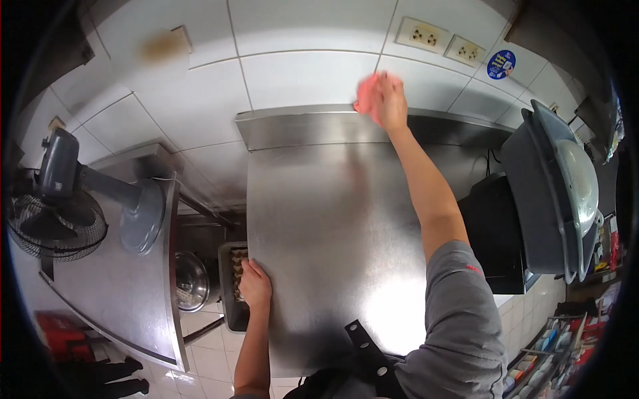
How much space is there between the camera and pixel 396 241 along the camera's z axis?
53.6cm

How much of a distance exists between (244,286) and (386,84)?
587 millimetres

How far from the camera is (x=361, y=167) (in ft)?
2.467

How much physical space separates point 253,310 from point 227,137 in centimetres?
46.9

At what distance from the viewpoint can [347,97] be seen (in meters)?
0.538

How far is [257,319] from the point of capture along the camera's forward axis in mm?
397

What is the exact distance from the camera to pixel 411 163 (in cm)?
37.8

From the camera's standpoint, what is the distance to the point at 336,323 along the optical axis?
1.505 feet

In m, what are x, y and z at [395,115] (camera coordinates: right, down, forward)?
(0.168, -0.181, 0.407)

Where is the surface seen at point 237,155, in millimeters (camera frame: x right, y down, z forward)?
(-281, -140, 646)

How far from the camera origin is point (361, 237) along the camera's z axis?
53.3 centimetres

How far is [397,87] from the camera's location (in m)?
0.391

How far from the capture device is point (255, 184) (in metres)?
0.573

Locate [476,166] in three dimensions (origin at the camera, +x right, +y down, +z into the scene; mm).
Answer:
(691, -136, 703)
